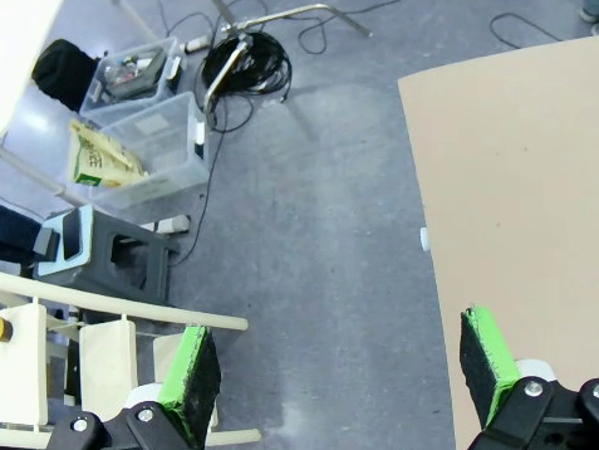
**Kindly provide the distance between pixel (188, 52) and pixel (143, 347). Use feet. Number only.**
4.7

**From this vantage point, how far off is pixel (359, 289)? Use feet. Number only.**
4.6

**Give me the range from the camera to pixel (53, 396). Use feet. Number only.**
5.6

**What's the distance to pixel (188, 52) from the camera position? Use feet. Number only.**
7.0

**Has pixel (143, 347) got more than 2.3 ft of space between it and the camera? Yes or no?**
Yes.

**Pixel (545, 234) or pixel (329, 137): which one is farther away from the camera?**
pixel (329, 137)

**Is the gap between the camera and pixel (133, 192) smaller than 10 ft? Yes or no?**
Yes.

